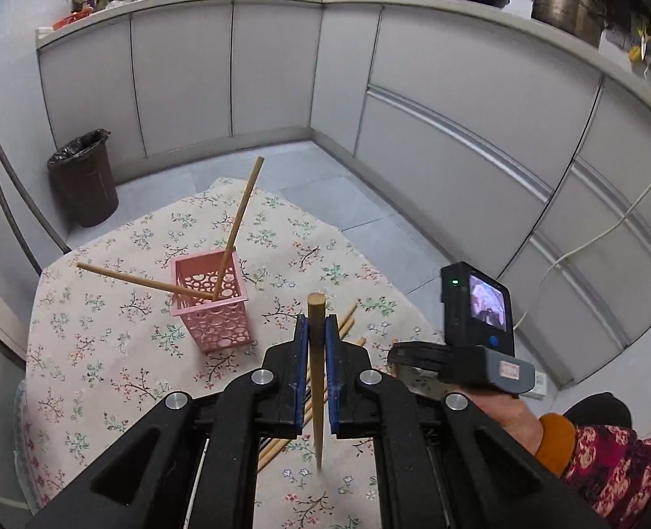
point-to-point distance the pink basket at 211,304–the surface at 167,180 = 100.5 centimetres.
more remote of the flowered tablecloth at 95,344 and the cabinets at 274,75 = The cabinets.
the pink basket at 211,304 camera depth = 24.7 centimetres.
the surface at 498,346 camera range = 19.4 centimetres.
lens-to-surface at 354,263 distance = 44.1 centimetres.
the surface at 165,334 z distance from camera = 31.3 centimetres.
closest between the surface at 236,317 and the surface at 285,118 = The surface at 236,317.
Distance (the flowered tablecloth at 95,344, the cabinets at 274,75) = 119.4 centimetres.
